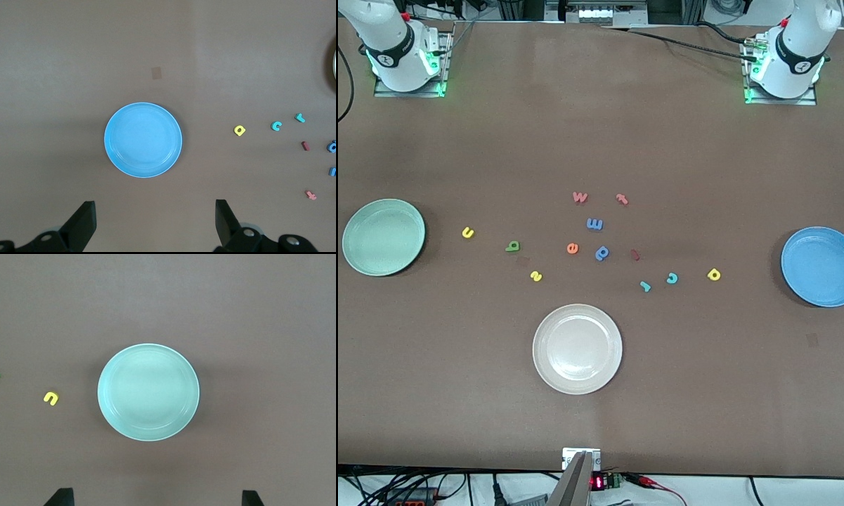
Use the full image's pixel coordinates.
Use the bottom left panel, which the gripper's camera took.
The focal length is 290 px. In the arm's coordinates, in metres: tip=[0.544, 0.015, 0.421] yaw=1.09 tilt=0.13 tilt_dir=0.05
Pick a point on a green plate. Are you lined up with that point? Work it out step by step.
Green plate: pixel (149, 393)
Spot straight below the gripper: (157, 375)
Error right in the picture ≈ -0.017 m
Error up in the picture ≈ -0.037 m
Picture right, in the arm's axes = (cos(yaw), sin(yaw)) = (cos(1.09), sin(1.09)) = (0.462, 0.887)
Picture up, in the arm's axes = (-sin(yaw), cos(yaw)) = (-0.887, 0.462)
Move = error right × picture right + error up × picture up = -0.017 × (0.462, 0.887) + (-0.037) × (-0.887, 0.462) = (0.025, -0.032) m
New position = tip + move = (0.544, 0.015) + (0.025, -0.032) = (0.569, -0.017) m
Length of the move = √(0.025² + (-0.032)²) = 0.041 m
Lined up (within 0.02 m)? 0.041 ≥ 0.02, so no
